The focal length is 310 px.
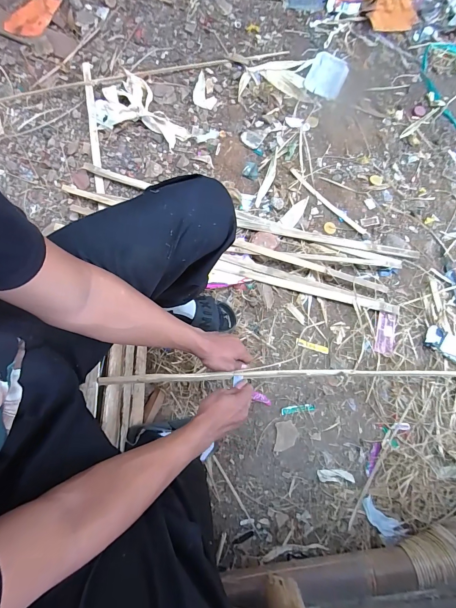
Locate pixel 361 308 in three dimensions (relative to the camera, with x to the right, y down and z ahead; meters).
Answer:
(0.374, 0.011, 0.873)

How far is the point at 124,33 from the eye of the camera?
1.019 metres

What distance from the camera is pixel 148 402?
788 millimetres

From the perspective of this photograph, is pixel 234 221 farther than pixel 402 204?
No

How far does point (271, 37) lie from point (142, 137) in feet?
1.898

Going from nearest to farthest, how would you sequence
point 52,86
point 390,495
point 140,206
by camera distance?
point 140,206 → point 390,495 → point 52,86

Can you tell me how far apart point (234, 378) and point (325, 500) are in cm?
45.3

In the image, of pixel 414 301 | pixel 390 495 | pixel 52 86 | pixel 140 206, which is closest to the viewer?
pixel 140 206

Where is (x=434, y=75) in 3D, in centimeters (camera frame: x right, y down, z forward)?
(68.6, -76.3, 103.0)

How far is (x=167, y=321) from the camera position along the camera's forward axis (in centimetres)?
43.8

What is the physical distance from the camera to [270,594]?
1.607ft

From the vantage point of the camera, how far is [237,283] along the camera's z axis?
2.875 feet

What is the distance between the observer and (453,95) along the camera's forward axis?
101.4cm

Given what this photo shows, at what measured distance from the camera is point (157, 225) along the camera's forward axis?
0.366 m

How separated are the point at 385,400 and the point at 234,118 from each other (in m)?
0.960

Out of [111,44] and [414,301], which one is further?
[111,44]

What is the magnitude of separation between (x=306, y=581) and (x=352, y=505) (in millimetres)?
309

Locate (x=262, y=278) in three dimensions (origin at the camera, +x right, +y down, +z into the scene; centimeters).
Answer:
(9.8, -7.5, 87.9)

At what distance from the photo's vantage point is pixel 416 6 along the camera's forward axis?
1.065 meters

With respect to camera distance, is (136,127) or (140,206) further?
(136,127)

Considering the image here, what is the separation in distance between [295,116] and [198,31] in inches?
17.86

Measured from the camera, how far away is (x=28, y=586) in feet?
0.785

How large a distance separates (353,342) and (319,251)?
10.86 inches
